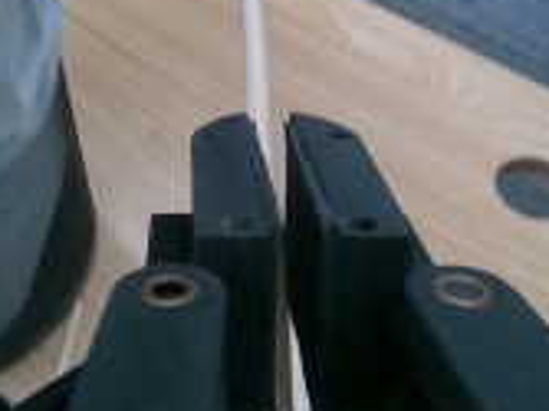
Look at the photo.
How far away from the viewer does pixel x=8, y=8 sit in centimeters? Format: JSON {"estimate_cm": 24.3}
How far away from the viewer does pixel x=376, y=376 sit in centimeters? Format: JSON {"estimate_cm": 8.4}
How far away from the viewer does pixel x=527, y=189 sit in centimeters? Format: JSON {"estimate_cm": 48.4}
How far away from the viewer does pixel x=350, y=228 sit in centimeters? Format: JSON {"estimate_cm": 7.9}
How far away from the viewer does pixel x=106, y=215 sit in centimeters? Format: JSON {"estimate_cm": 46.6}
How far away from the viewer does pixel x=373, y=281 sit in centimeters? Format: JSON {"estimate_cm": 8.0}
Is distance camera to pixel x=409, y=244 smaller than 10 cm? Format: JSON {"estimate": true}
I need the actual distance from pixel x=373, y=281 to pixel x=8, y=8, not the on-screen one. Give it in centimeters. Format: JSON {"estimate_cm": 21.0}
